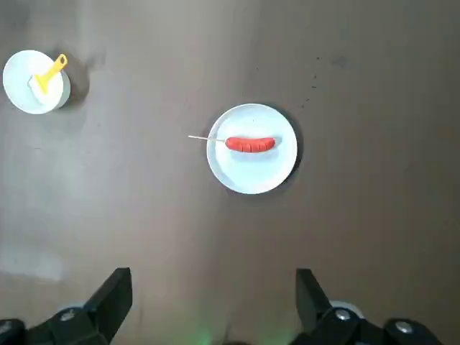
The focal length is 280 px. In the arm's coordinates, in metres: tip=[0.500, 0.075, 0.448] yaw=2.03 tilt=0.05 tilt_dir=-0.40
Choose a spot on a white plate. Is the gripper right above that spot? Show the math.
White plate: at (246, 172)
Spot straight below the gripper: (236, 168)
Gap right in the picture ~ 0.022 m
Gap up in the picture ~ -0.011 m
Picture right, in the arm's axes = (cos(yaw), sin(yaw)) = (cos(2.03), sin(2.03)) = (-0.443, 0.896)
Picture up, in the arm's axes = (-sin(yaw), cos(yaw)) = (-0.896, -0.443)
Move = gap right * picture right + gap up * picture up = 0.022 * (-0.443, 0.896) + (-0.011) * (-0.896, -0.443) = (0.000, 0.025) m
Target = tip + move = (0.500, 0.075) + (0.000, 0.025) = (0.500, 0.100) m
Length of the move = sqrt(0.000**2 + 0.025**2) = 0.025 m
Lined up (within 0.02 m)? 0.025 >= 0.02, so no
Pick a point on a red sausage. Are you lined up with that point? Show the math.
Red sausage: at (237, 144)
Spot straight below the gripper: (236, 168)
Gap right in the picture ~ 0.003 m
Gap up in the picture ~ 0.052 m
Picture right, in the arm's axes = (cos(yaw), sin(yaw)) = (cos(2.03), sin(2.03)) = (-0.443, 0.896)
Picture up, in the arm's axes = (-sin(yaw), cos(yaw)) = (-0.896, -0.443)
Move = gap right * picture right + gap up * picture up = 0.003 * (-0.443, 0.896) + 0.052 * (-0.896, -0.443) = (-0.048, -0.020) m
Target = tip + move = (0.500, 0.075) + (-0.048, -0.020) = (0.452, 0.055) m
Length of the move = sqrt((-0.048)**2 + (-0.020)**2) = 0.052 m
Lined up (within 0.02 m)? 0.052 >= 0.02, so no
